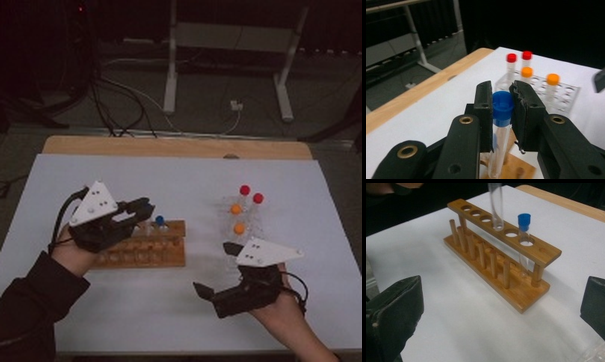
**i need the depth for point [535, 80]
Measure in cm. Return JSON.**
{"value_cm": 35.3}

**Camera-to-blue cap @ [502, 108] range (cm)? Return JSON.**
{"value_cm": 8.9}

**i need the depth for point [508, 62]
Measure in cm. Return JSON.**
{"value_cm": 33.0}

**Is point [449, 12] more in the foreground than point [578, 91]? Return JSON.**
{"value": false}

